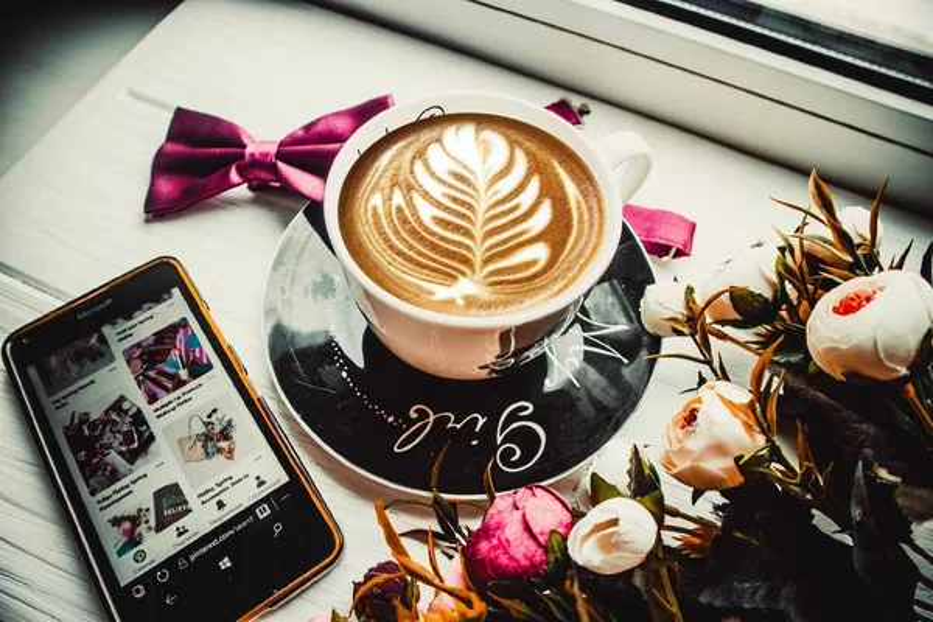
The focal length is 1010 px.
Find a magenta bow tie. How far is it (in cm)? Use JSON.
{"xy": [308, 165], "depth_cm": 43.9}
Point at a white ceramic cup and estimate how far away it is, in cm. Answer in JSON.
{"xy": [504, 330], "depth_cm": 34.3}
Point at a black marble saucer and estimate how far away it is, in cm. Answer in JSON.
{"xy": [450, 409], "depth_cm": 38.1}
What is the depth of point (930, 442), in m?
0.28
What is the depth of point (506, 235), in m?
0.38
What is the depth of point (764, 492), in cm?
29.2
